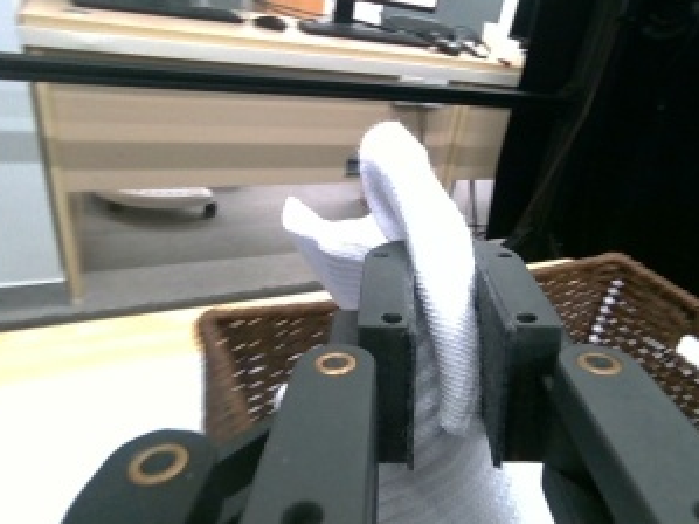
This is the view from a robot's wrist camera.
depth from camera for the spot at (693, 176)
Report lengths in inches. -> 51.9 in.
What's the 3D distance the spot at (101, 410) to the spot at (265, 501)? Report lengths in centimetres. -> They're about 38.8 cm apart.
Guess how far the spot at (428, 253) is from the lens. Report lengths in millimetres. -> I'd estimate 95 mm.
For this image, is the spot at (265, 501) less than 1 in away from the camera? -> no
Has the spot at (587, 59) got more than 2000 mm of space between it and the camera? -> no
